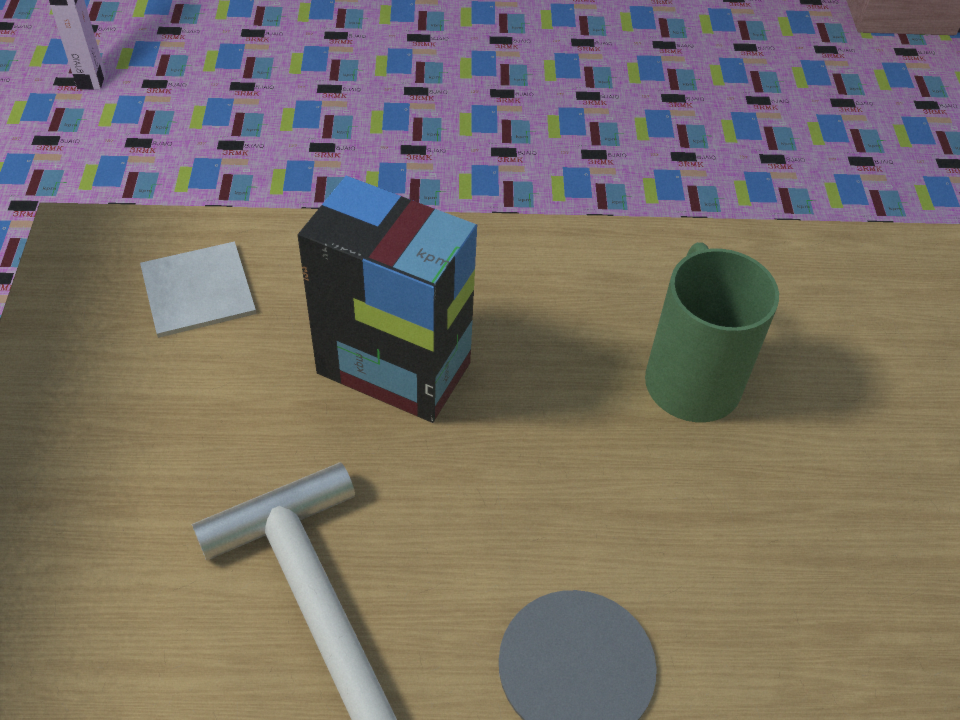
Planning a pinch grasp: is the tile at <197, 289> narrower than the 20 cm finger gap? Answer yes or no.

Yes.

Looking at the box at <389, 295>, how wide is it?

About 13.6 cm.

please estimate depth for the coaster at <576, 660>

About 70.8 cm.

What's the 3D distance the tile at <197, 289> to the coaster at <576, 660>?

About 42.7 cm.

